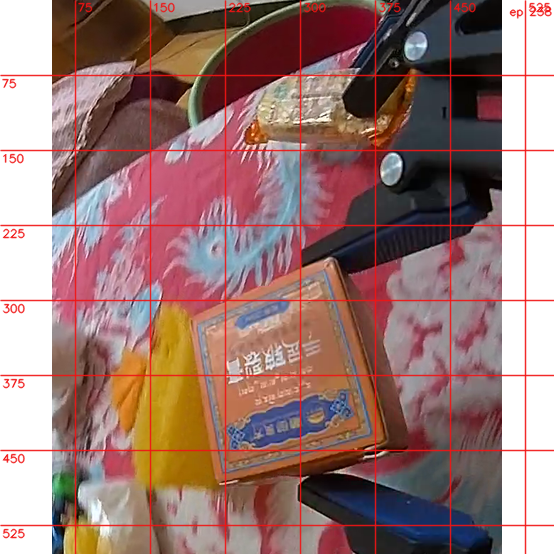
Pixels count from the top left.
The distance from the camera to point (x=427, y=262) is 203 millimeters.
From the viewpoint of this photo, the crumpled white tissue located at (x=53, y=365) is 261 millimeters away.
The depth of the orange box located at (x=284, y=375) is 106 millimeters.
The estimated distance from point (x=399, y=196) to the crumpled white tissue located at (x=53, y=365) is 256 millimeters.
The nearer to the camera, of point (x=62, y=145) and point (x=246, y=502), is point (x=246, y=502).
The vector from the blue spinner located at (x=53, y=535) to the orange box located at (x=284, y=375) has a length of 234 millimeters.
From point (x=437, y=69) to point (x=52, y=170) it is 816 millimeters.
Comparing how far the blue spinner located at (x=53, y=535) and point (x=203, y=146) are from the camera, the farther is point (x=203, y=146).
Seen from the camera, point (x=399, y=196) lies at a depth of 89 millimeters.
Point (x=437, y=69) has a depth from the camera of 80 millimeters.
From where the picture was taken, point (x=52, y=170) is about 740 millimeters away.
